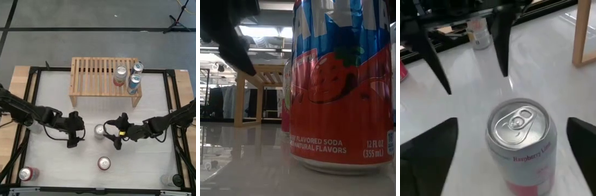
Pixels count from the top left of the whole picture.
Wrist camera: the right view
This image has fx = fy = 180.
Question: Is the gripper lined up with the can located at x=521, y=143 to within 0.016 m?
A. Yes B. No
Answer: B.

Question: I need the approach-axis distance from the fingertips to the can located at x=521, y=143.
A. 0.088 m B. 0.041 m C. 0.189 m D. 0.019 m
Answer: D.

